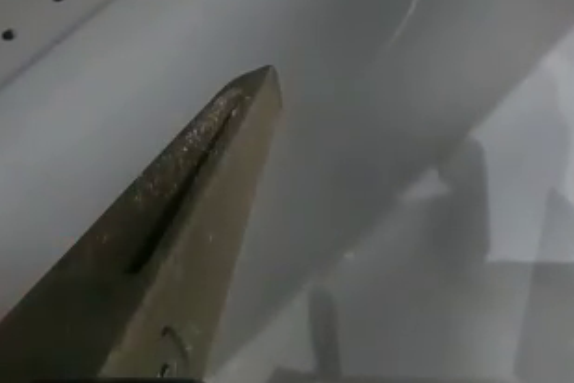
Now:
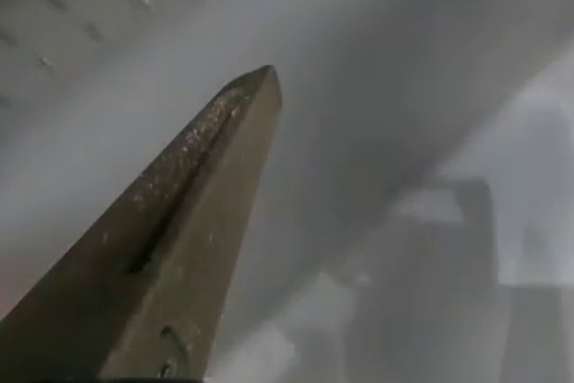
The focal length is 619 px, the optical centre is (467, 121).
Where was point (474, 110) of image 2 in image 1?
[470, 98]
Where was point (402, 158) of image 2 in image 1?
[389, 157]
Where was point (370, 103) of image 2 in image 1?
[350, 92]
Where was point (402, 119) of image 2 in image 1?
[387, 111]
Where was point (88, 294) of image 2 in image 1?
on the gripper
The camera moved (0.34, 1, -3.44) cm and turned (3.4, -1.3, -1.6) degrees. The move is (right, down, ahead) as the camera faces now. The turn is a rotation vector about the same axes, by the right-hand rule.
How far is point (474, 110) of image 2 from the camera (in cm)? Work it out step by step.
Same point in image 1: (470, 98)
Lens distortion: small
Corrected for the turn = (470, 98) rotated by (-3.4, 1.3, 1.6) degrees = (484, 135)
Disparity in y = 135 − 110 = 25 px
Pixels from centre = 135 − 121 = 14 px
Depth = (focal length × move down − pixels from centre × move ahead) / disparity = (619 × 1 − 14 × (-3.44)) / 25 = (619 − (-48.16)) / 25 = 667.16 / 25 = 26.7 cm
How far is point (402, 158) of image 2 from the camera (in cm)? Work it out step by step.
Same point in image 1: (389, 157)
Lens distortion: small
Corrected for the turn = (389, 157) rotated by (-3.4, 1.3, 1.6) degrees = (401, 192)
Disparity in y = 192 − 158 = 34 px
Pixels from centre = 192 − 121 = 71 px
Depth = (focal length × move down − pixels from centre × move ahead) / disparity = (619 × 1 − 71 × (-3.44)) / 34 = (619 − (-244.24)) / 34 = 863.24 / 34 = 25.4 cm
